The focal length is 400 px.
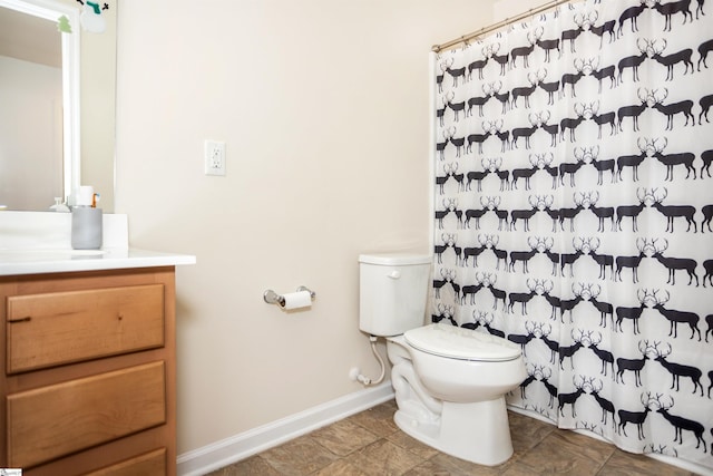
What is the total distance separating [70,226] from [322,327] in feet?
3.50

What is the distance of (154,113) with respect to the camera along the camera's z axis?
136cm

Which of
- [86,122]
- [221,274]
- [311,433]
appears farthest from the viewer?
[311,433]

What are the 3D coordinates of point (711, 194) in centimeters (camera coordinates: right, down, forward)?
(128, -16, 143)

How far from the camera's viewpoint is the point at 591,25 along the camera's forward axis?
1.68 meters

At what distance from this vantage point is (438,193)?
229 centimetres

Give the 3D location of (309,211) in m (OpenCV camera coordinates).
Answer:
(-0.21, -0.12, 1.78)

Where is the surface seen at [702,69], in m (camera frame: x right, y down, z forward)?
(1.26, -0.61, 1.45)

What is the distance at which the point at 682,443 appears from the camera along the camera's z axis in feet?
4.91

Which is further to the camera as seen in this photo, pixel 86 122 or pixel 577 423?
pixel 577 423

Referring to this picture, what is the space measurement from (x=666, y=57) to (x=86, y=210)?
2093 millimetres

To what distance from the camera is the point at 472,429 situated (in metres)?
1.59

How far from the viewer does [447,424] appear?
1.66m

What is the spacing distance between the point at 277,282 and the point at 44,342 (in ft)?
3.08

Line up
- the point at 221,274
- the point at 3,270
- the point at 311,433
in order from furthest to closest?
the point at 311,433 → the point at 221,274 → the point at 3,270

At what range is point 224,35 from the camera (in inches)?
58.7

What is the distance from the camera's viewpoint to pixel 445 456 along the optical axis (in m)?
1.62

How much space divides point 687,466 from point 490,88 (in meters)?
1.80

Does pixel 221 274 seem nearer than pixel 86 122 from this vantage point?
No

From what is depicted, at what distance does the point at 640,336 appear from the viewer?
1.57 metres

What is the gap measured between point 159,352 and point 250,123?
3.14ft

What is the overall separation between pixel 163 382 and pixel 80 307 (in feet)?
0.89
